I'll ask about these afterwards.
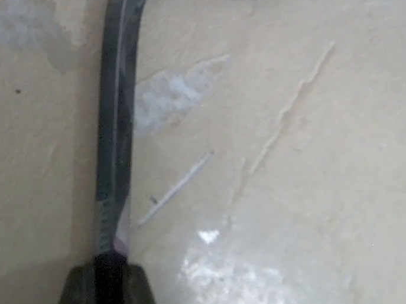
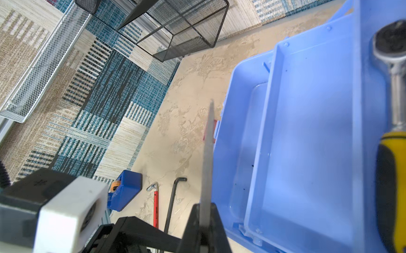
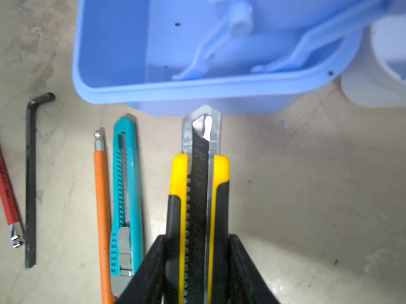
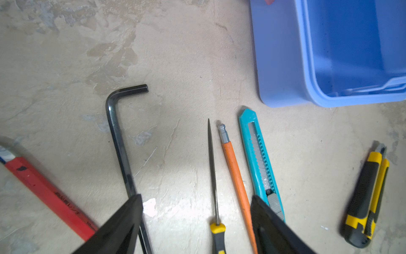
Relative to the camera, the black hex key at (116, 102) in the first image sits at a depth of nine centimetres.
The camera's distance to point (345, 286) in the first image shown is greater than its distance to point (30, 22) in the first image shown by four centimetres.
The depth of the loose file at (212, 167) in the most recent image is seventeen centimetres.
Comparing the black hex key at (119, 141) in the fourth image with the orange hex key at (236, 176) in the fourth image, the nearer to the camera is the black hex key.
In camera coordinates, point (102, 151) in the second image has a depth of sixty-six centimetres.
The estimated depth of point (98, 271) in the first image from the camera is ten centimetres.
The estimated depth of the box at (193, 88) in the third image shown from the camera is nine centimetres.
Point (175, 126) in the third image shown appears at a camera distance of seventeen centimetres.
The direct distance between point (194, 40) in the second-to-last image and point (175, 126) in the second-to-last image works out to eight centimetres.
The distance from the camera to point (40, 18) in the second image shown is fifty centimetres.
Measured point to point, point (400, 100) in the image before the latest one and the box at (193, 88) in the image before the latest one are twelve centimetres apart.
